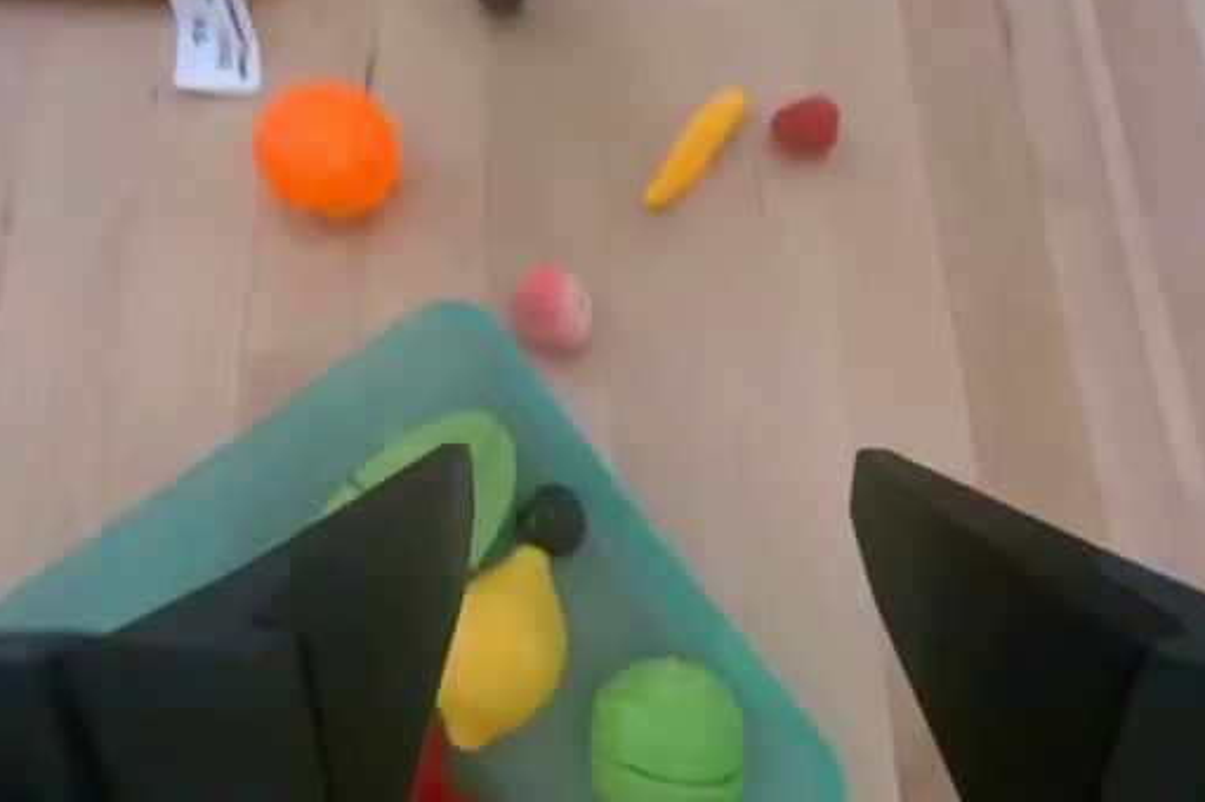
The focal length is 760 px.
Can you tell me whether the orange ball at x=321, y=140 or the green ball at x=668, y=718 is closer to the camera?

green ball

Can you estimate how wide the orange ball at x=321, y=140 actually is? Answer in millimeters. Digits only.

52

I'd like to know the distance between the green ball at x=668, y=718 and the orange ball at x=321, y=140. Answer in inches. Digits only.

9.0

